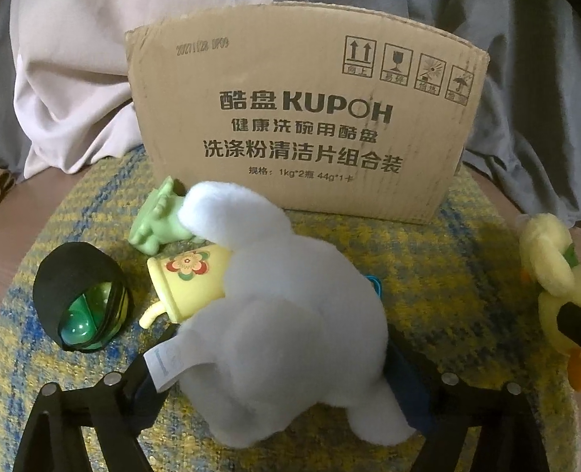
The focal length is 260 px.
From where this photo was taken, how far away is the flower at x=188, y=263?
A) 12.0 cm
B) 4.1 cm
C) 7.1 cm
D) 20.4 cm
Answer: A
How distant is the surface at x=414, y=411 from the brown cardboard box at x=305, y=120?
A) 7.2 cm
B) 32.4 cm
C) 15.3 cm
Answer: C
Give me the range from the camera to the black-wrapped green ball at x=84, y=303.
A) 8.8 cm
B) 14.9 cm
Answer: A
